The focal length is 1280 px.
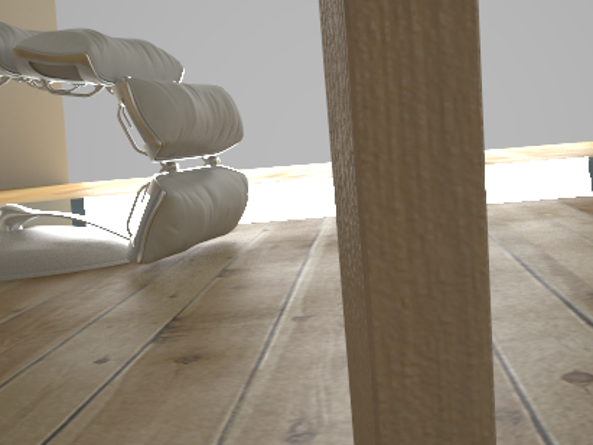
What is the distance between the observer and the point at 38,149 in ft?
26.4

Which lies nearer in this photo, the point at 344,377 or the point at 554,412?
the point at 554,412

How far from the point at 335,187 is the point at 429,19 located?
0.18ft

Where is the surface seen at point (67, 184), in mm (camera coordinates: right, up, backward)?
(-1423, 243, -8035)

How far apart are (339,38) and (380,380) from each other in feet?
0.26

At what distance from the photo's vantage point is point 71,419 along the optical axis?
3.12 ft

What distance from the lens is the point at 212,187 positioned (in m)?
2.23

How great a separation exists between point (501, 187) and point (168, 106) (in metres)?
1.73

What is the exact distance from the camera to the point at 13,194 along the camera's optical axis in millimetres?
6796

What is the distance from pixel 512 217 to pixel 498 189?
0.97 meters

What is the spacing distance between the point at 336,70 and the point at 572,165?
440 centimetres

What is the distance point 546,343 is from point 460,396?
2.65ft

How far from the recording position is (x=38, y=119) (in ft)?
26.4

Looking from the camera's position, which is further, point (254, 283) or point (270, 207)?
point (270, 207)

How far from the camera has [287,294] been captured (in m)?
1.57

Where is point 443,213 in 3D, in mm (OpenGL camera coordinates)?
(34, 2, -292)

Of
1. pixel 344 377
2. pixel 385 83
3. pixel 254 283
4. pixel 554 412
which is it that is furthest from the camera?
pixel 254 283

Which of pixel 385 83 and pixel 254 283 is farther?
pixel 254 283

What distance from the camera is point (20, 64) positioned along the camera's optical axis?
79.3 inches

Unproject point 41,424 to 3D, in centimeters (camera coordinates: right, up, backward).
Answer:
(-18, -14, -95)

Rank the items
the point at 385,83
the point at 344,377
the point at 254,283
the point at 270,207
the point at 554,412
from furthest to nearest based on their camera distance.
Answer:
the point at 270,207
the point at 254,283
the point at 344,377
the point at 554,412
the point at 385,83

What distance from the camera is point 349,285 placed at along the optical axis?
1.03ft

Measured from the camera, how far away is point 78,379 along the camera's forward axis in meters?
1.12
